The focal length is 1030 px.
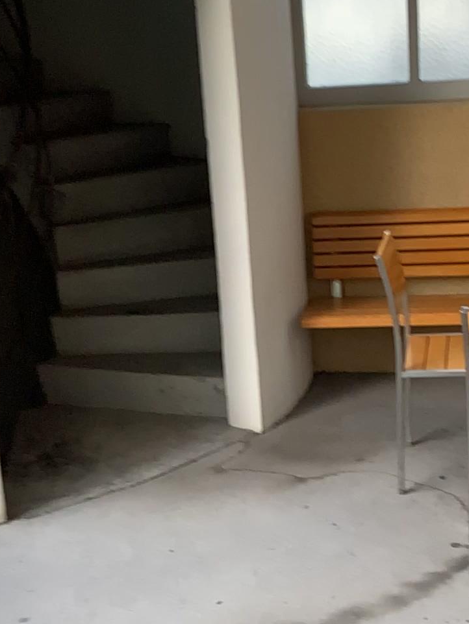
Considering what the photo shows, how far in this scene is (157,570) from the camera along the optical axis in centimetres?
317

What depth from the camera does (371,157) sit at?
15.0ft

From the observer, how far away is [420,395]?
448 cm

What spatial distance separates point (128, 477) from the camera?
390 cm

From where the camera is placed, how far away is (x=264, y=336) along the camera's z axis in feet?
14.1

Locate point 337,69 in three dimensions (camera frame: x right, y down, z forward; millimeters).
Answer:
(469, -1105, 4666)

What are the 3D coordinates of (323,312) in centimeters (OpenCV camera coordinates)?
(40, 0, 467)

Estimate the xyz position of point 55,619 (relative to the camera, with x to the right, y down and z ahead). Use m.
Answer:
(-0.50, 0.86, 2.95)

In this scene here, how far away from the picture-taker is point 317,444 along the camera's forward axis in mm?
4070

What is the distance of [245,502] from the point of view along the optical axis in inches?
142

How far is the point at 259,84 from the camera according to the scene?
4.24 metres

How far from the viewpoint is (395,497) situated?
3.55 meters
